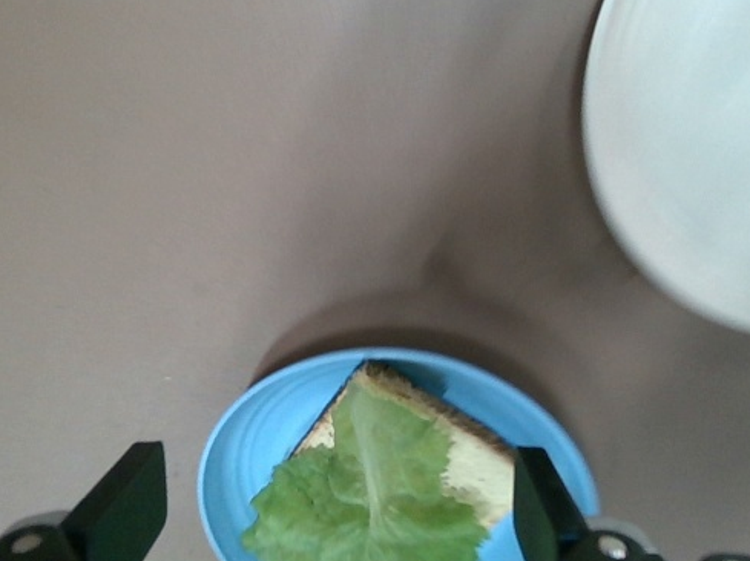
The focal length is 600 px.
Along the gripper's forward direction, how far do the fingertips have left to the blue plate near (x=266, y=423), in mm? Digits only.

128

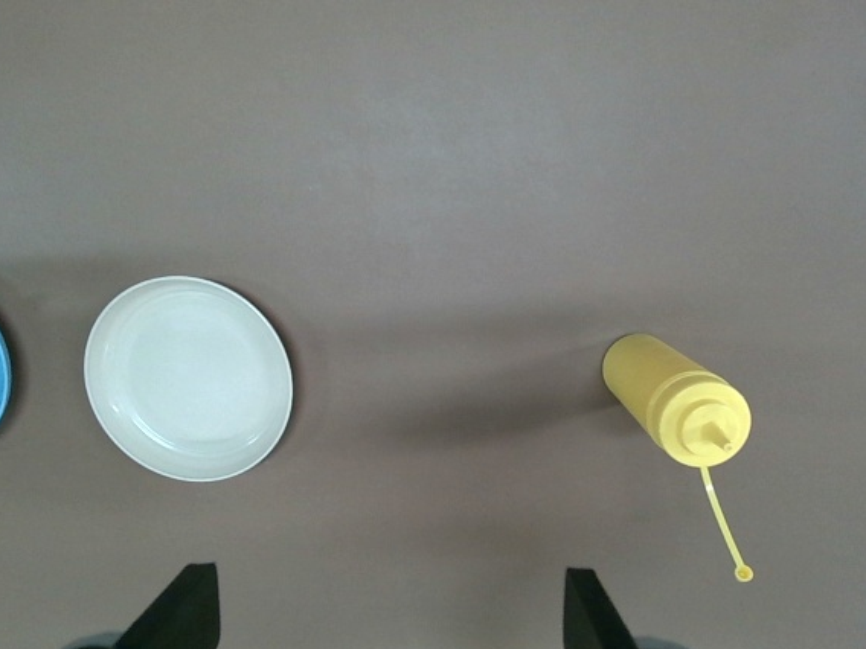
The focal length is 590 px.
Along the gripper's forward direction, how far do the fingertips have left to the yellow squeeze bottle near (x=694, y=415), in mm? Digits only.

221

